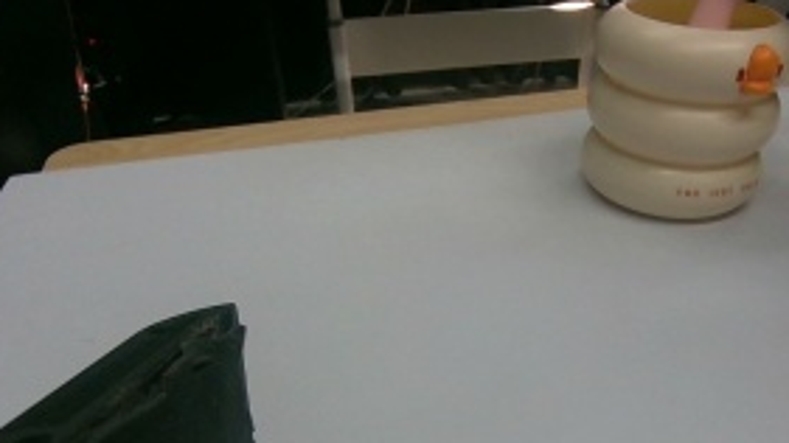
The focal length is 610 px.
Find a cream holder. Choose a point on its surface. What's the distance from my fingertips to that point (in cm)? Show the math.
Where the fingertips would meet: at (537, 349), depth ≈ 11.4 cm
Cream holder: at (680, 91), depth ≈ 29.2 cm
Forward = object depth - fingertip depth = 29.2 - 11.4 = 17.8 cm
Right of the fingertips ≈ 8.4 cm
Down from the fingertips ≈ -11.2 cm
Straight-line distance = √(forward² + right² + down²) = √(17.8² + 8.4² + (-11.2)²) = 22.6 cm
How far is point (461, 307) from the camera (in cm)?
27.4
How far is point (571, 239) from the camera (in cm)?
32.1
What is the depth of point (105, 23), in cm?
168.1
